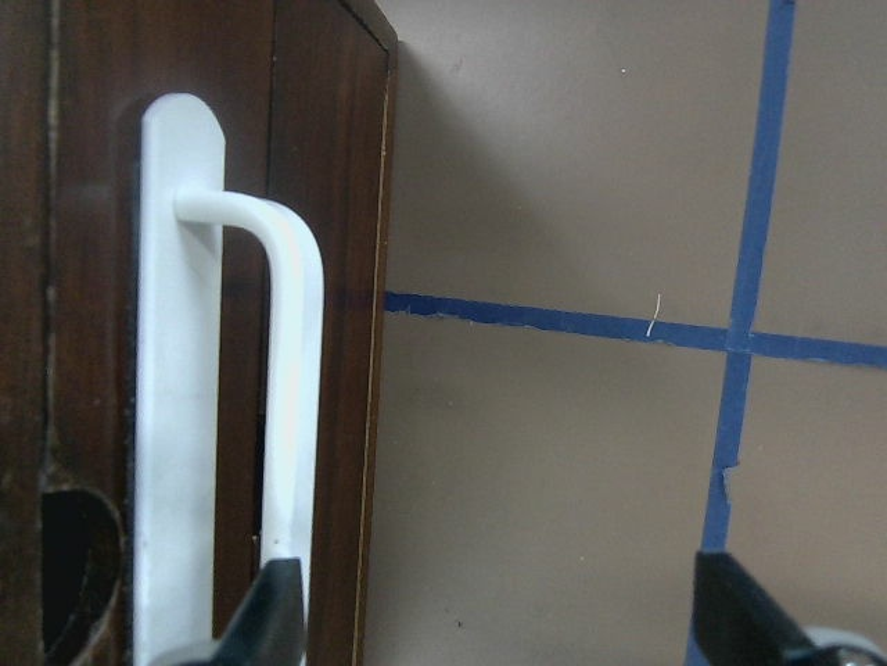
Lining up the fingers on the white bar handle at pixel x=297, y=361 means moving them 45 millimetres to the left and 54 millimetres up.
